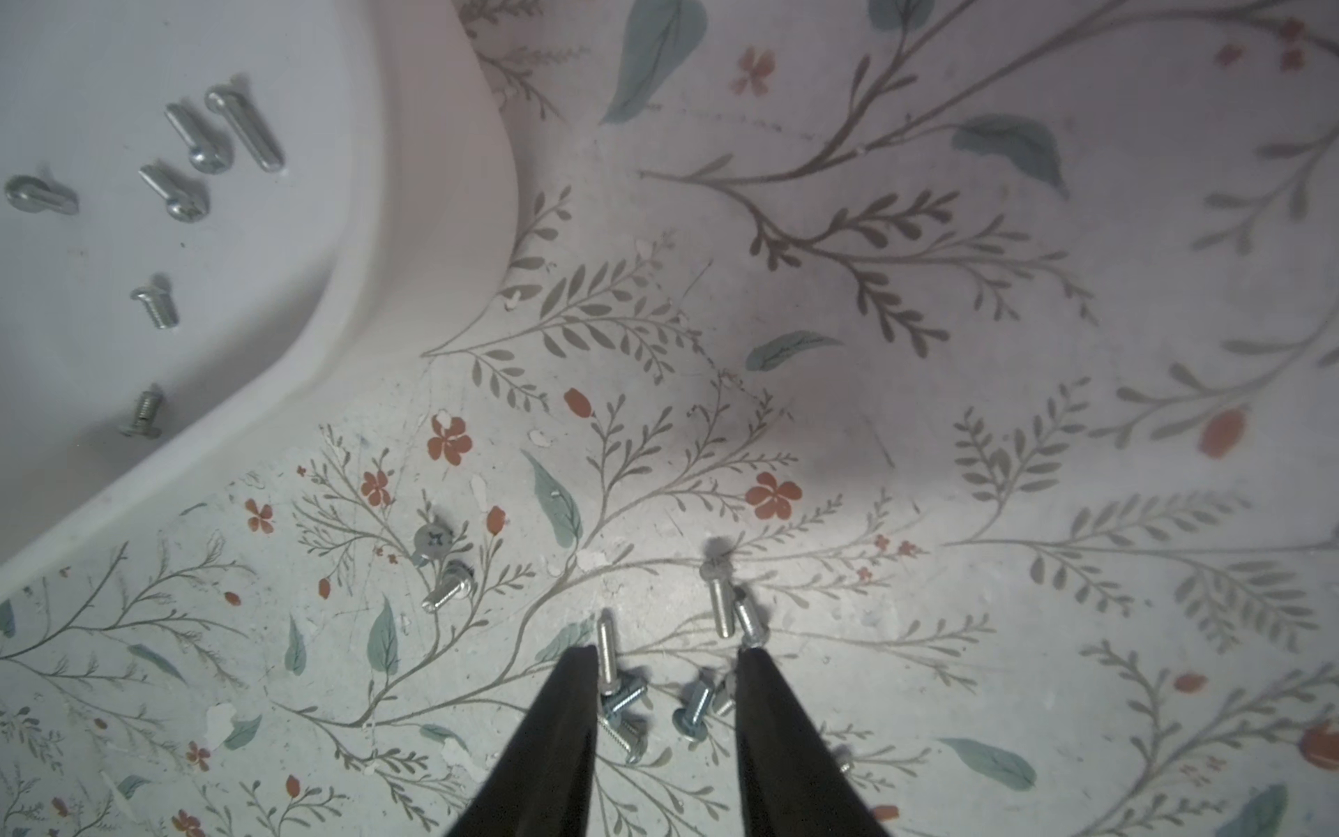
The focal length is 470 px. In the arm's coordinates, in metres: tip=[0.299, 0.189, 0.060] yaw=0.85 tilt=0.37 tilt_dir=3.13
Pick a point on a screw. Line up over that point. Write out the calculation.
Screw: pixel (690, 713)
Going straight down, the gripper lands at: (704, 566)
Offset right in the picture ≈ -0.004 m
Offset up in the picture ≈ -0.049 m
Picture right, in the arm's axes = (cos(yaw), sin(yaw)) = (cos(0.85), sin(0.85)) = (0.660, 0.751)
Picture up, in the arm's axes = (-sin(yaw), cos(yaw)) = (-0.751, 0.660)
Move = offset right × picture right + offset up × picture up = -0.004 × (0.660, 0.751) + (-0.049) × (-0.751, 0.660) = (0.034, -0.035) m
New position = tip + move = (0.299, 0.189) + (0.034, -0.035) = (0.333, 0.154) m
Distance to move = √(0.034² + (-0.035)²) = 0.049 m
Lined up before the move (within 0.02 m)? 0.049 ≥ 0.02, so no
